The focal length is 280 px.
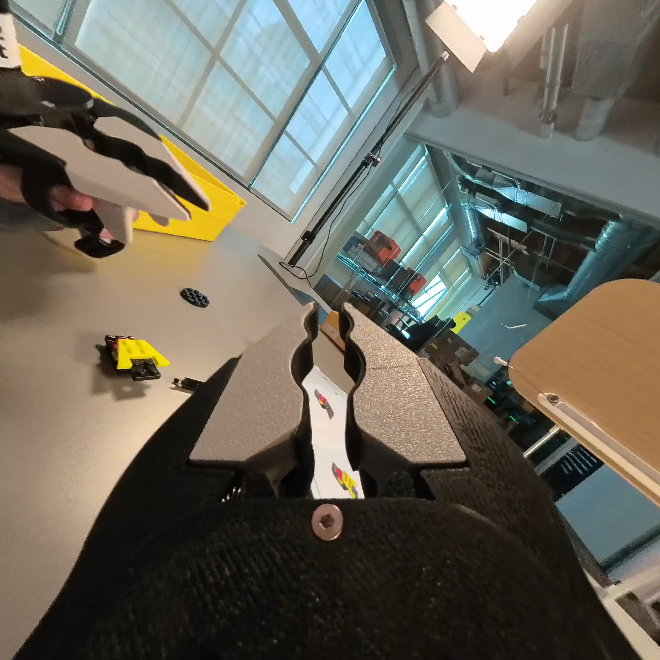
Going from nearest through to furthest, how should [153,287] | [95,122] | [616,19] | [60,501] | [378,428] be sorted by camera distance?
1. [378,428]
2. [60,501]
3. [95,122]
4. [153,287]
5. [616,19]

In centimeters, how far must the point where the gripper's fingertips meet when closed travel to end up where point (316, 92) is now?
359.8

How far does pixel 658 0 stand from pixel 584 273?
11.383 ft

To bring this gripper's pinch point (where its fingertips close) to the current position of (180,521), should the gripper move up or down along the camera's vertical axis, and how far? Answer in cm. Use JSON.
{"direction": "down", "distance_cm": 4.9}

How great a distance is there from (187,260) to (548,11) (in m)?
0.985

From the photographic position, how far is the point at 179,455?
0.065m

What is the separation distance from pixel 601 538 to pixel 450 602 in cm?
462.8

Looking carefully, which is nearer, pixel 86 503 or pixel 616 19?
pixel 86 503

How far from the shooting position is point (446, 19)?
0.717m

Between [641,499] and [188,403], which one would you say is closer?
[188,403]

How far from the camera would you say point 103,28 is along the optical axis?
179.9 centimetres

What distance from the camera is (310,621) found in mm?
40

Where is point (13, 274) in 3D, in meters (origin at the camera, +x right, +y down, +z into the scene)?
(-0.218, -0.038, 0.190)

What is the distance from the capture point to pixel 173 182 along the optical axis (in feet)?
0.595

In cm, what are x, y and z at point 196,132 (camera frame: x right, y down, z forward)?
(-116.8, -172.8, 242.7)

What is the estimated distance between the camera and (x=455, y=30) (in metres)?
0.721

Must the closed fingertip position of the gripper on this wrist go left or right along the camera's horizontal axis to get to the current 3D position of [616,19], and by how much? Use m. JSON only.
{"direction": "right", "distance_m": 1.584}

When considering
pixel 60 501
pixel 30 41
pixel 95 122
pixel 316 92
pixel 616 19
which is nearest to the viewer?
pixel 60 501

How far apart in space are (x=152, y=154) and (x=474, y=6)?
3.264 ft

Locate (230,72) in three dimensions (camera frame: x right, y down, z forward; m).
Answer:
(-0.838, -2.166, 2.325)

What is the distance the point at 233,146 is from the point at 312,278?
170.7 centimetres

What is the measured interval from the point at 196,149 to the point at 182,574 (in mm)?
3120

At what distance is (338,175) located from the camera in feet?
11.440

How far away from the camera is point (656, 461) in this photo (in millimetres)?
296

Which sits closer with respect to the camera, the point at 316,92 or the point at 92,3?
the point at 92,3

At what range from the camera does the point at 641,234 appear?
109.99 inches

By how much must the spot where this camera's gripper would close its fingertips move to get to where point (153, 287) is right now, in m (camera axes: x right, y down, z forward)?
(-0.184, -0.031, 0.136)
